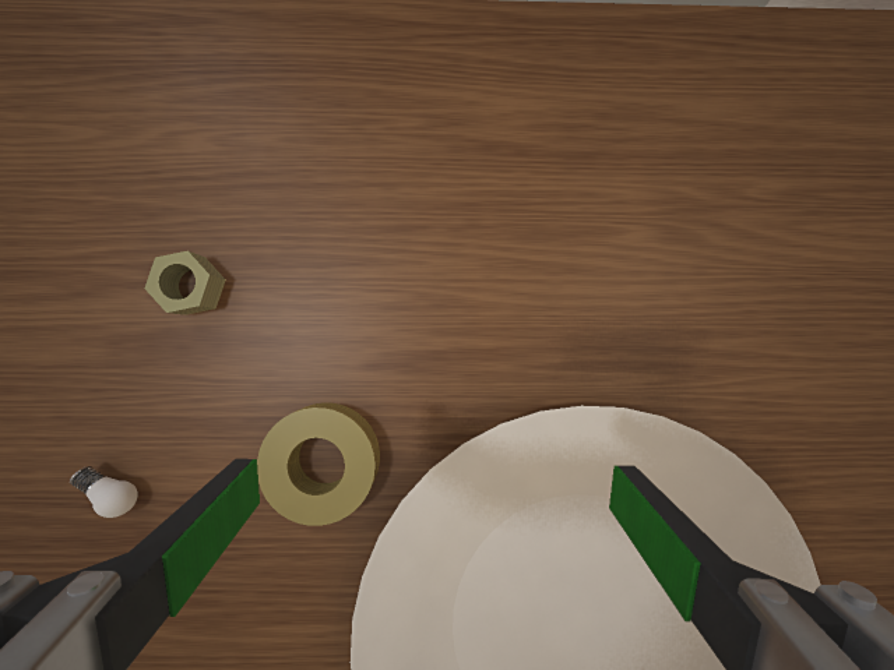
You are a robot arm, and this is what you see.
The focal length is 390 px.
Q1. teleop check: sideways distance from claw to the bulb?
A1. left by 18.5 centimetres

Q2. In the image from the wrist camera, what shift lines the gripper up on the nut?
A2. left by 15.8 centimetres / up by 5.2 centimetres

Q3. left/right distance from the fingertips to the plate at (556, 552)
A3. right by 7.0 centimetres

